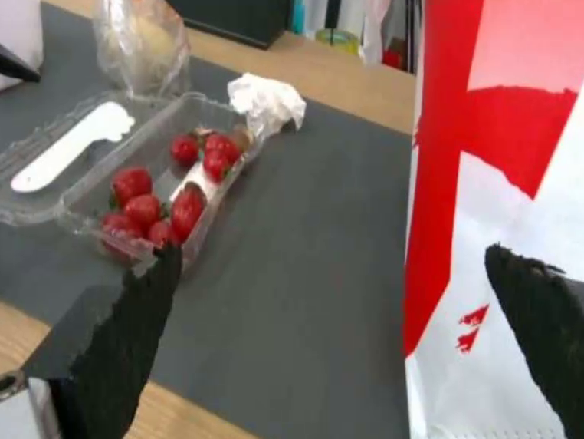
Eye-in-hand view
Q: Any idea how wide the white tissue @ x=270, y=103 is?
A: 2.7 inches.
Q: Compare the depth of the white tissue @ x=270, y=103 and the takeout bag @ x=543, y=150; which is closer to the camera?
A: The takeout bag.
